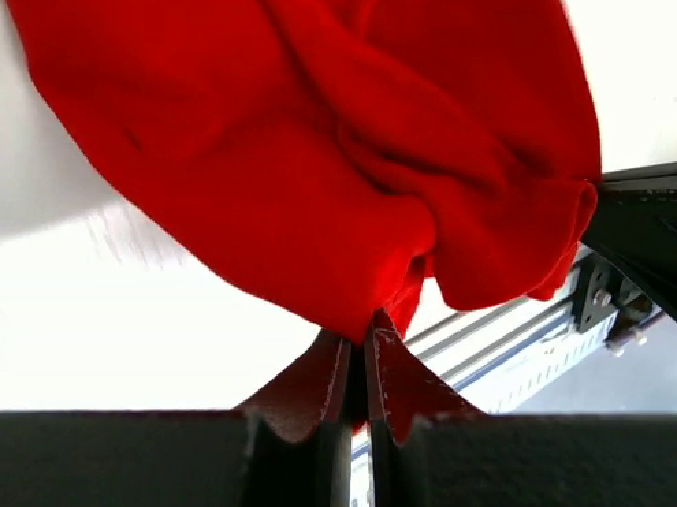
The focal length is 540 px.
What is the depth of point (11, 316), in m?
0.17
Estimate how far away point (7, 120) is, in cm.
14.4
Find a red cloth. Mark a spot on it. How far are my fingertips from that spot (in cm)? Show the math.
Where the fingertips would meet: at (343, 319), depth ≈ 14.9 cm
Red cloth: at (342, 104), depth ≈ 15.8 cm
Forward = object depth − fingertip depth = 15.8 − 14.9 = 0.9 cm
Right of the fingertips ≈ 0.0 cm
Down from the fingertips ≈ -6.2 cm
Distance = √(forward² + right² + down²) = √(0.9² + 0.0² + (-6.2)²) = 6.3 cm
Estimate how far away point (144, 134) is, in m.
0.14
